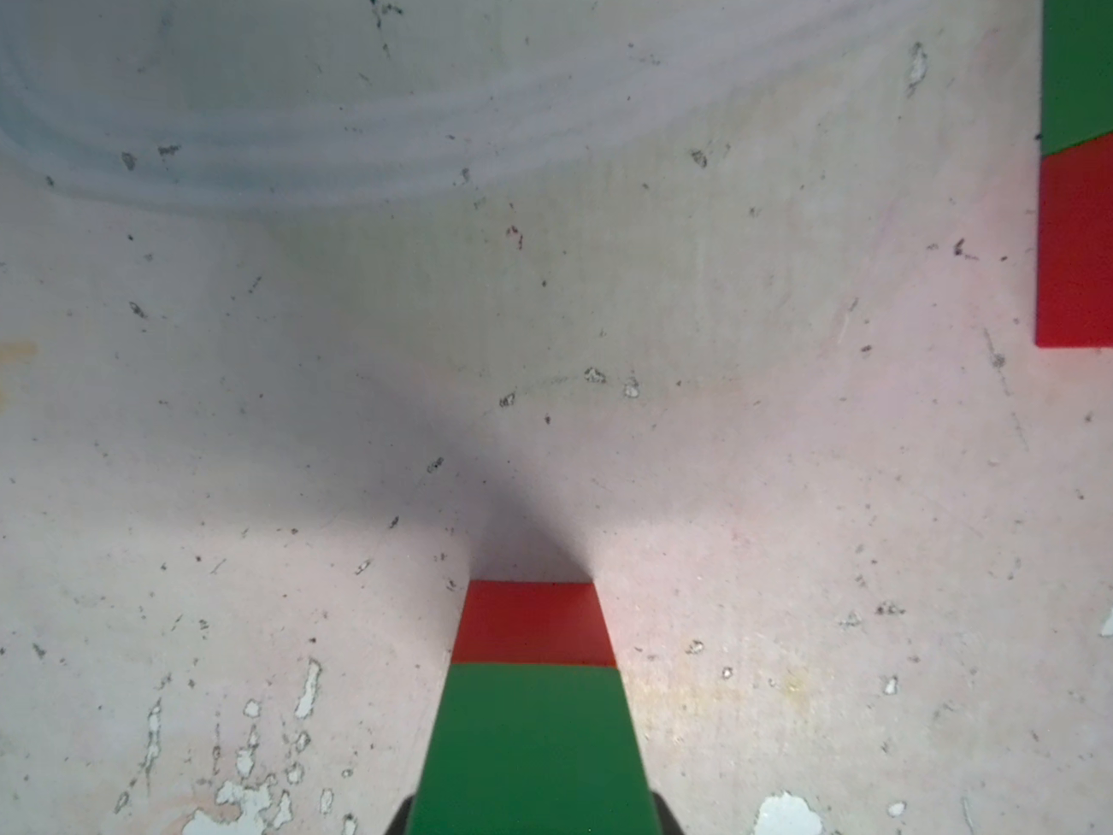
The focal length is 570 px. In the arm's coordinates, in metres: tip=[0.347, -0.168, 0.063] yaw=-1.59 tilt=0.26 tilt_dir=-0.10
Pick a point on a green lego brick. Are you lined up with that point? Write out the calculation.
Green lego brick: pixel (534, 769)
Spot straight below the gripper: (527, 640)
Error right in the picture ≈ 0.000 m
Error up in the picture ≈ 0.016 m, after correcting for the viewing angle (in raw pixels, the point is below the landing spot)
Picture right, in the arm's axes = (cos(yaw), sin(yaw)) = (cos(-1.59), sin(-1.59)) = (-0.019, -1.000)
Picture up, in the arm's axes = (-sin(yaw), cos(yaw)) = (1.000, -0.019)
Move = error right × picture right + error up × picture up = 0.000 × (-0.019, -1.000) + 0.016 × (1.000, -0.019) = (0.016, 0.000) m
Target = tip + move = (0.347, -0.168) + (0.016, 0.000) = (0.363, -0.168) m
Distance to move = √(0.016² + 0.000²) = 0.016 m
Lined up (within 0.02 m)? 0.016 < 0.02, so yes
